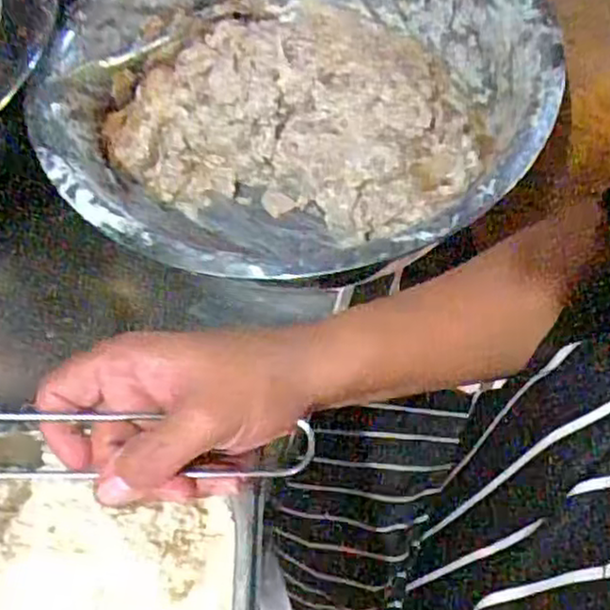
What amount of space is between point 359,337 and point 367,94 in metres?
0.25

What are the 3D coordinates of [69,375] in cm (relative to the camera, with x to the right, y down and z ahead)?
(-10.1, 3.0, 30.9)

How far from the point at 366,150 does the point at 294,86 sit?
0.259ft

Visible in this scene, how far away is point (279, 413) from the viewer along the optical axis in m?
0.31

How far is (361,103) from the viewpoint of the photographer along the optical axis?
51.0 cm

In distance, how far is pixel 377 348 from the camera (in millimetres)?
328

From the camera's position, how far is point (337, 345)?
0.33 meters

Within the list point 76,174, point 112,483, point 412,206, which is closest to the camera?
point 112,483

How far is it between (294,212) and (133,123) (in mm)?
138

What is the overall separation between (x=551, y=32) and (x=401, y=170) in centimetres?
13.3

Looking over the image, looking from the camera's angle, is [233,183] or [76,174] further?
[233,183]

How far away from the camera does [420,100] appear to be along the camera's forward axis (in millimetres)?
505

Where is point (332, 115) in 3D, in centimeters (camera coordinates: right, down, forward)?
(2.1, -14.1, 52.0)

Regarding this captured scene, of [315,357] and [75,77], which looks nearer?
[315,357]

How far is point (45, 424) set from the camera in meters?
0.31

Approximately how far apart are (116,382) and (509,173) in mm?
253

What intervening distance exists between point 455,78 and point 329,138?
0.414ft

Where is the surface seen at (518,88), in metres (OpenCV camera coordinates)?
(0.148, -0.150, 0.480)

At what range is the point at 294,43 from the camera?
1.755ft

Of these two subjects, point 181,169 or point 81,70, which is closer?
point 81,70

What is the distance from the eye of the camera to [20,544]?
36.0 cm

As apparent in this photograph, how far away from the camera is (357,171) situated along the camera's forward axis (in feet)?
1.66

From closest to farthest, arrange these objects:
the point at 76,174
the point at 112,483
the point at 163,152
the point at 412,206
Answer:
the point at 112,483
the point at 76,174
the point at 412,206
the point at 163,152
